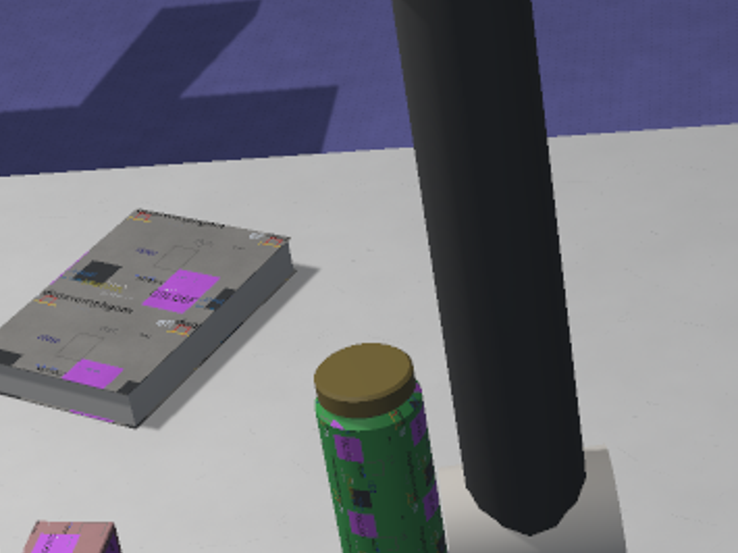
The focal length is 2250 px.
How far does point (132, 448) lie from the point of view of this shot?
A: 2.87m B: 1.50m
B

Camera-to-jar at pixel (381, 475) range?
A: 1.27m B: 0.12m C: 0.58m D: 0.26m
A

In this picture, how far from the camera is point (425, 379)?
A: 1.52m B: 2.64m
A

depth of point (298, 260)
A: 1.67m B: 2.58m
A

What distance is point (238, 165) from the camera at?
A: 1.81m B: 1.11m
A

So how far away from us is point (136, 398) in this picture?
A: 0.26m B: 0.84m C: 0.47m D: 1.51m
D

